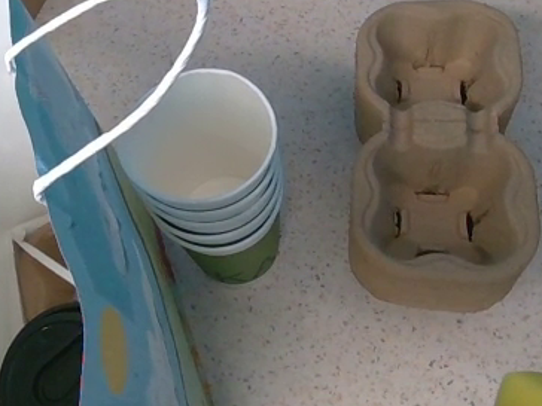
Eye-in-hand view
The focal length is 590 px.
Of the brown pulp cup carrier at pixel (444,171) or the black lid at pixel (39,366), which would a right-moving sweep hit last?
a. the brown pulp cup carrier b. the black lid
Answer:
a
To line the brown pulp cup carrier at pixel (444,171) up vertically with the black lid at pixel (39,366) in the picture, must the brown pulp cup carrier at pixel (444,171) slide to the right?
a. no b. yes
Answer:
a
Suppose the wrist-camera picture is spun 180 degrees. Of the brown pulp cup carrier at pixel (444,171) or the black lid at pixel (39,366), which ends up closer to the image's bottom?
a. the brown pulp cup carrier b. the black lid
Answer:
a
